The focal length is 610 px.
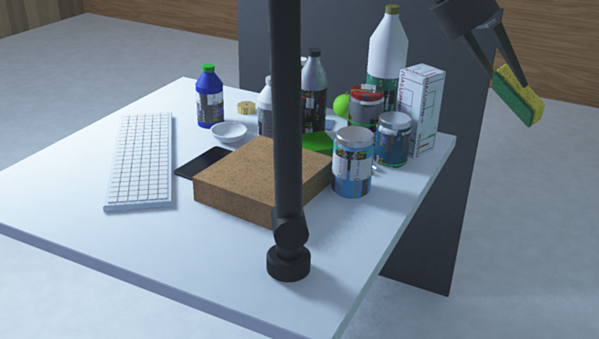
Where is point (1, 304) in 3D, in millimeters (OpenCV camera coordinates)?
(-1007, 455, 2047)

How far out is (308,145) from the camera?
4.478 feet

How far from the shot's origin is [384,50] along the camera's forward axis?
136.5 cm

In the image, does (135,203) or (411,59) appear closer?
(135,203)

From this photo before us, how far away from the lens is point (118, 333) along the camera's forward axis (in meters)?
1.942

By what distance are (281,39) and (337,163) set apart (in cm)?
43.9

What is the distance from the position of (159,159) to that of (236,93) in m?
0.445

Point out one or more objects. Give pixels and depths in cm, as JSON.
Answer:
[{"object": "bottle", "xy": [209, 98], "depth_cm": 145.4}, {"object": "box", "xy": [253, 181], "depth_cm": 117.0}, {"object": "jar", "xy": [352, 162], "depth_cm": 118.0}, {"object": "sponge", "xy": [518, 96], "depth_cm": 87.9}]

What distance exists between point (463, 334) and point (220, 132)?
3.586ft

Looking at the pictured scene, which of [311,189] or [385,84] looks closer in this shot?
[311,189]

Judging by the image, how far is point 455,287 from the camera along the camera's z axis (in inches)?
86.11

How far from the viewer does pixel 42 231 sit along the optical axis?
110.1 cm

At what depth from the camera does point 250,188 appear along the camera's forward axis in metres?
1.144

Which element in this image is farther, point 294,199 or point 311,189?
point 311,189

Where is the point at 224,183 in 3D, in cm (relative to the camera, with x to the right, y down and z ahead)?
(-14.4, 2.8, 115.7)

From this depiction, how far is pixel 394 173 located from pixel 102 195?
61.5 centimetres

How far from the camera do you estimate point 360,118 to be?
136.8cm

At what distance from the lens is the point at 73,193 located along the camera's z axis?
1.218 m
